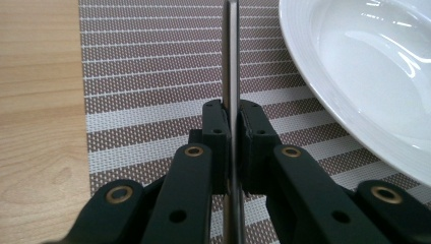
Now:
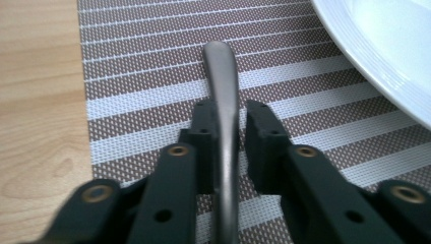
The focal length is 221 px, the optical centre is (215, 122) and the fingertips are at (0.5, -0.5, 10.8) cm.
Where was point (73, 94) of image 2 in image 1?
[73, 107]
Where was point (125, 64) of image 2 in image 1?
[123, 83]
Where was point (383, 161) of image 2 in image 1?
[341, 176]
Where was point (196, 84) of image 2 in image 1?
[186, 105]
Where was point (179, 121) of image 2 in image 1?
[170, 137]
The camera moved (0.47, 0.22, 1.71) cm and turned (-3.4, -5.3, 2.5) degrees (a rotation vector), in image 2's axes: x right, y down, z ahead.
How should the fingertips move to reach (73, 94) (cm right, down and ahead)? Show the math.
Match in image 1: (73, 107)
Lens distortion: small
Corrected for the turn = (73, 107) rotated by (3.4, 5.3, -2.5) degrees = (99, 100)
Parallax in x = 99 - 73 = 26 px
Pixels from centre = 99 - 215 = -116 px
Depth = (focal length × move right - pixels from centre × move ahead) / parallax = (221 × 0.47 - (-116) × 1.71) / 26 = (103.87 - (-198.36)) / 26 = 302.23 / 26 = 11.6 cm
Right of the camera = (x - centre x) × depth / focal length = (73 - 215) × 11.6 / 221 = -7.5 cm
Down from the camera = (y - centre y) × depth / focal length = (94 - 122) × 11.6 / 221 = -1.5 cm
From the fingertips = (right, down, depth) - fingertips = (-7.5, -1.5, 11.6) - (0.5, -0.5, 10.8) = (-8.0, -1.0, 0.8) cm
Between the fingers? no
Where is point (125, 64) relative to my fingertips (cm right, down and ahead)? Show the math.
Match in image 1: (123, 83)
Lens distortion: small
Corrected for the turn = (123, 83) rotated by (3.4, 5.3, -2.5) degrees = (143, 74)
Parallax in x = 143 - 125 = 18 px
Pixels from centre = 143 - 215 = -72 px
Depth = (focal length × move right - pixels from centre × move ahead) / parallax = (221 × 0.47 - (-72) × 1.71) / 18 = (103.87 - (-123.12)) / 18 = 226.99 / 18 = 12.6 cm
Right of the camera = (x - centre x) × depth / focal length = (125 - 215) × 12.6 / 221 = -5.1 cm
Down from the camera = (y - centre y) × depth / focal length = (64 - 122) × 12.6 / 221 = -3.3 cm
From the fingertips = (right, down, depth) - fingertips = (-5.1, -3.3, 12.6) - (0.5, -0.5, 10.8) = (-5.6, -2.8, 1.8) cm
Between the fingers? no
